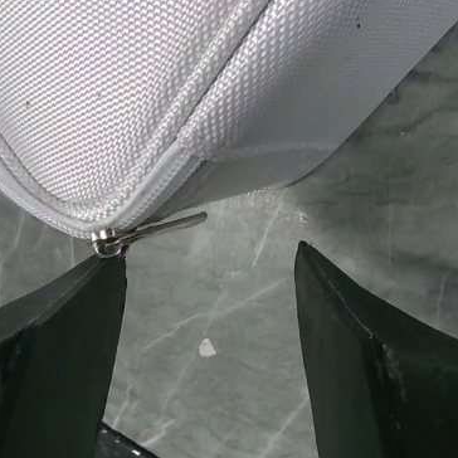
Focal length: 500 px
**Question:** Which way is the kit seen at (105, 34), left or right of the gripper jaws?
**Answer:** Left

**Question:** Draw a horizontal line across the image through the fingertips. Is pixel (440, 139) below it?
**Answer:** No

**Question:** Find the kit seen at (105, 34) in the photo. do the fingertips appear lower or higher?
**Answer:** Lower

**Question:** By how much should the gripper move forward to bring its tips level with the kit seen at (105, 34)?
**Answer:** 1.5 cm

